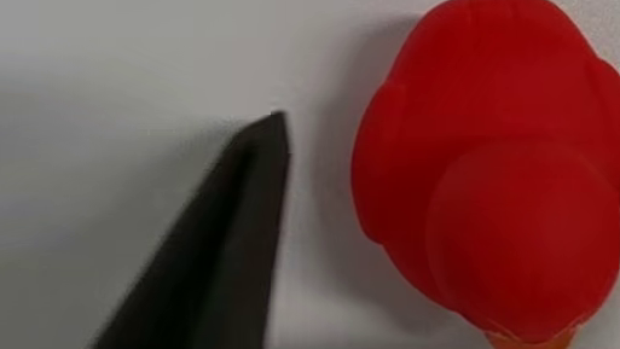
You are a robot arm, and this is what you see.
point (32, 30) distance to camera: 5.7 inches.
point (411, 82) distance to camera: 4.4 inches.
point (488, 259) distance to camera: 3.7 inches.
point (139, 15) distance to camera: 5.5 inches.
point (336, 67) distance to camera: 5.3 inches.
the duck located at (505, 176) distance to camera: 3.7 inches.
